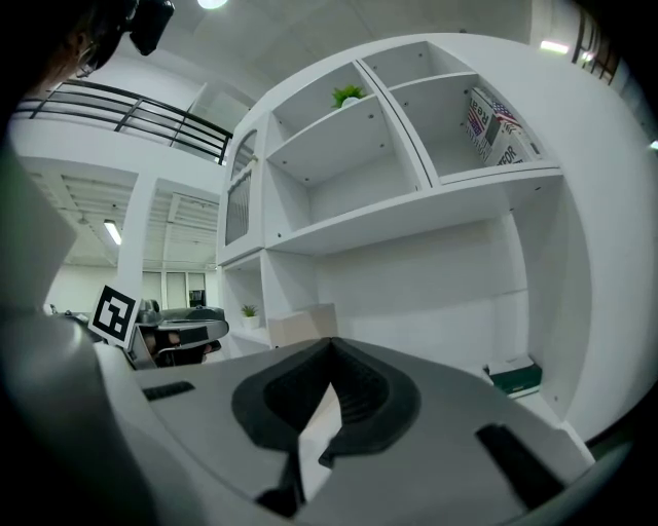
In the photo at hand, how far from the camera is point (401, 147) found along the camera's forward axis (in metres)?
0.286

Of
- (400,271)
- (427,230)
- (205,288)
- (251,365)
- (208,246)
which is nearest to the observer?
(251,365)

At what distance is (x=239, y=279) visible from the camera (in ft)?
1.870

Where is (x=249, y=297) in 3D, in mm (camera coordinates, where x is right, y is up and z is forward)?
(-343, -146, 591)

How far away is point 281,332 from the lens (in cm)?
33.7

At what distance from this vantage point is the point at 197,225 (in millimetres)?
2402

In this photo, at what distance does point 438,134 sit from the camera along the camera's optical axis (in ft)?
1.207

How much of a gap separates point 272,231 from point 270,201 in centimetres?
10.0

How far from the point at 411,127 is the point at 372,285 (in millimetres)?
465

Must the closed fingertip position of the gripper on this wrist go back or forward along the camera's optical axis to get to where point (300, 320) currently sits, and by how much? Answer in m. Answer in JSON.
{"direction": "forward", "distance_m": 0.281}

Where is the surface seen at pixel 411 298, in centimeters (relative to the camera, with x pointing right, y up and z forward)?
(26.0, -11.9, 47.1)

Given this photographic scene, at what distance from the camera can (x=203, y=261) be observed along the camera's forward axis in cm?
427.8

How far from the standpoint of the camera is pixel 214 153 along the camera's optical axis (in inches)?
69.59

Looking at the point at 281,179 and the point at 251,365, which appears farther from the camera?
the point at 281,179

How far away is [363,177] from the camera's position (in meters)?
0.529

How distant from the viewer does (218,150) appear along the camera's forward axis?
1829 mm

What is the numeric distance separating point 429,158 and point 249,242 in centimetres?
47.6

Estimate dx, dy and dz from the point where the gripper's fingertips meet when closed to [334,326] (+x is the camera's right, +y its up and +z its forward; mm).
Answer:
(15, -167, 404)

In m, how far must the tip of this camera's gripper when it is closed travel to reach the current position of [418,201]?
0.255

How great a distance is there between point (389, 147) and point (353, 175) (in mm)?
166

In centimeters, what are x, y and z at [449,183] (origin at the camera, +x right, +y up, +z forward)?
(19.2, 12.9, 20.2)

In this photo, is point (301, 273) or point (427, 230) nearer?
point (427, 230)

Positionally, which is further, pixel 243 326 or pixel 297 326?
pixel 243 326

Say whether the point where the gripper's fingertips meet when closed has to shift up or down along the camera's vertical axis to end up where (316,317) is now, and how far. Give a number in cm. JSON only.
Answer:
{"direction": "down", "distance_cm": 11.1}

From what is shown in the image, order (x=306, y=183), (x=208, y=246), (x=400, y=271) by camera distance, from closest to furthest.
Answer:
(x=400, y=271) < (x=306, y=183) < (x=208, y=246)

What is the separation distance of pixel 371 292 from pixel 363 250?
15.5 centimetres

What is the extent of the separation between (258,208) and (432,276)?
0.567 m
